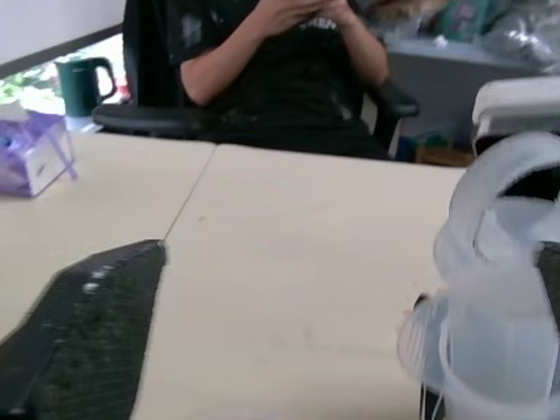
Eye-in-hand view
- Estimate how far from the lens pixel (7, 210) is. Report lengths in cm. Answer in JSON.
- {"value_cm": 52.1}
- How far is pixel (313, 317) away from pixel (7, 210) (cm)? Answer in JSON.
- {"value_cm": 32.9}
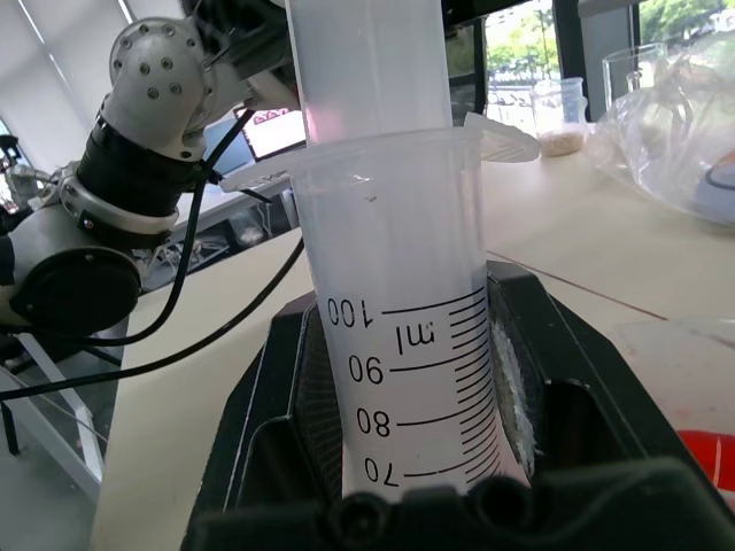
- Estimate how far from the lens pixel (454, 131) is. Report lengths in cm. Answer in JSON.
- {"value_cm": 7.2}
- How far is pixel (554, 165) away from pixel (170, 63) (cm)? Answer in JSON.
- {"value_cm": 57.9}
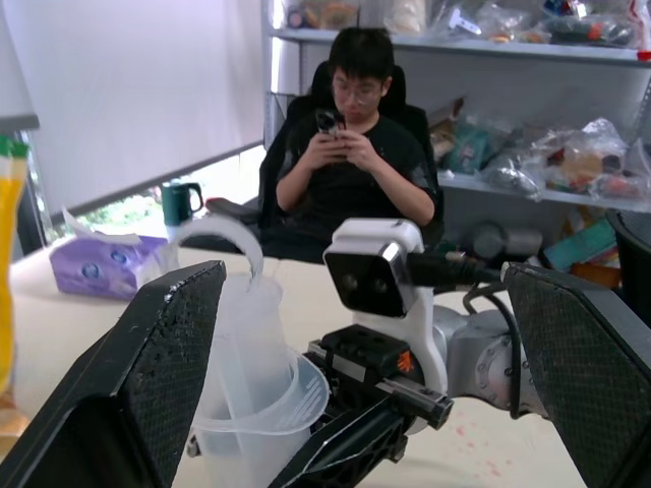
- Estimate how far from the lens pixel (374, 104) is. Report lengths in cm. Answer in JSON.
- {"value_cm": 103.7}
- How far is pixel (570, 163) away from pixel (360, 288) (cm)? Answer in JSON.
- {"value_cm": 146.8}
